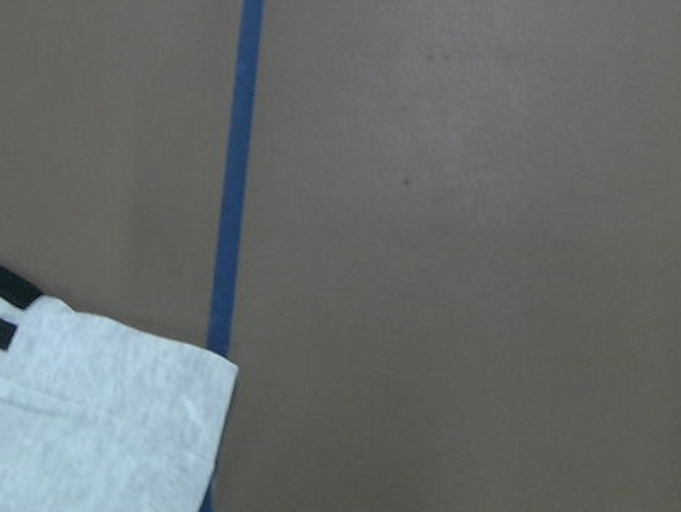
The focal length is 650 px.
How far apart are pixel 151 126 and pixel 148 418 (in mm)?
131

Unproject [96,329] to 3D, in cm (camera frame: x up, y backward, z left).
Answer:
(-3.2, -27.8, 10.6)

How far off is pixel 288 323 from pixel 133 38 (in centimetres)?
15.7

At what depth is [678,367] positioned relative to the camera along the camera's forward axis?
0.268 metres

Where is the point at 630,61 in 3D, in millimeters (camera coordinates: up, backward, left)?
(86, -294, -128)

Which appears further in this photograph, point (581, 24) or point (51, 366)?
point (581, 24)

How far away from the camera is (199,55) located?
0.991 feet

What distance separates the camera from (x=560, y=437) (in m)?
0.264

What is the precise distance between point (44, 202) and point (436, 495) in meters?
0.212

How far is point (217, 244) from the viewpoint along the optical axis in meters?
0.284

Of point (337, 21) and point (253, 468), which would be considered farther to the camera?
point (337, 21)

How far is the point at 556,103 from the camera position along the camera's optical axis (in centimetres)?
29.1

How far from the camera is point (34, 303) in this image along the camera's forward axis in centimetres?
28.1

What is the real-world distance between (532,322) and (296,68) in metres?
0.153

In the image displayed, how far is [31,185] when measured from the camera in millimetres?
292

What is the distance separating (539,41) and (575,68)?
2.0 centimetres

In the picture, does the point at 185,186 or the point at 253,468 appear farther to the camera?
the point at 185,186

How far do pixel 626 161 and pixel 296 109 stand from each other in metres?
0.145

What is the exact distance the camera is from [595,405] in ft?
0.873

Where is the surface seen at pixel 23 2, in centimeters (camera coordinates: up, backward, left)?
(12.6, -31.1, 15.8)

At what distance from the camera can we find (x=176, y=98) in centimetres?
29.8
